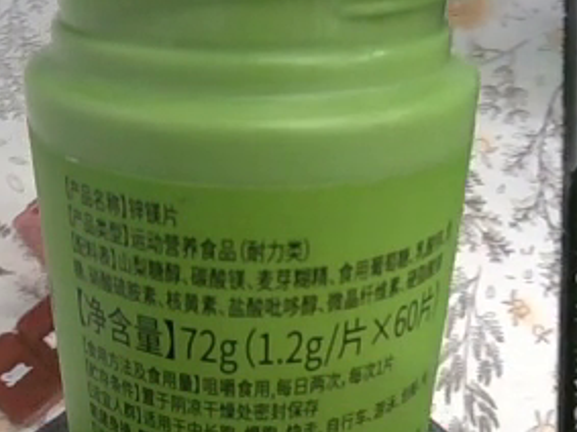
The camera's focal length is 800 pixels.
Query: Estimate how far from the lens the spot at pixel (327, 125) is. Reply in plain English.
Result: The depth is 7.1 cm.
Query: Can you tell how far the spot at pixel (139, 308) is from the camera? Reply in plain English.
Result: Maybe 7.9 cm.
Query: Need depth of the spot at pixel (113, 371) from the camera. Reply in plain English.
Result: It's 8.4 cm away.
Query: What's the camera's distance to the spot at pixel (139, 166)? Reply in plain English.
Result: Looks like 7.2 cm.
